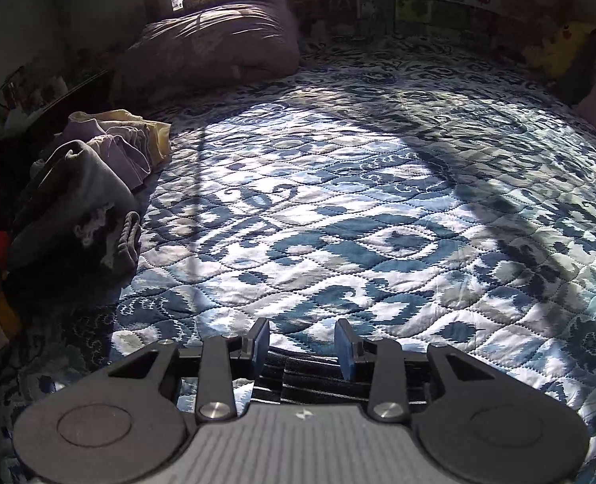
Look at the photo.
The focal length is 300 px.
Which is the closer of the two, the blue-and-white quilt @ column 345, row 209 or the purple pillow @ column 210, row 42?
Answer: The blue-and-white quilt.
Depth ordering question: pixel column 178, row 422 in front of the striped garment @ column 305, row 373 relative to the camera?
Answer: yes
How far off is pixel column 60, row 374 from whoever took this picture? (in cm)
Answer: Looks like 24.6 cm.
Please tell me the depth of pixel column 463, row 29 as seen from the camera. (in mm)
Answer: I'd estimate 1012 mm.
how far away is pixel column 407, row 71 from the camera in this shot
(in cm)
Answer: Somewhere near 87.9 cm.
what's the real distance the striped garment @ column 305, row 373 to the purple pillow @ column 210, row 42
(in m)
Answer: 1.014 m or so.
